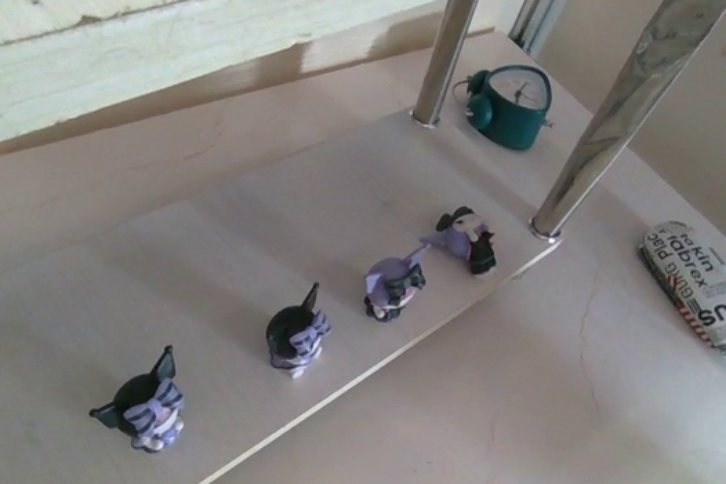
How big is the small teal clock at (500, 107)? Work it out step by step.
Physical span: about 9.0 cm
Opposite edges: (467, 107), (550, 107)
Span in the image = 550 - 467 = 83 px
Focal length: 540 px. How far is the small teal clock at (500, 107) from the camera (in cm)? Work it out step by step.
Distance = focal length * physical span / span in the image = 540 * 9.0 / 83 = 58.6 cm
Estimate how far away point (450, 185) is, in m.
0.492
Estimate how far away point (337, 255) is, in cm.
42.8
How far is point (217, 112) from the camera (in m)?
0.578
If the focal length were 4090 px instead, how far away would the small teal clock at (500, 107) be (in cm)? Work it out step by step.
Distance = focal length * physical span / span in the image = 4090 * 9.0 / 83 = 443.5 cm
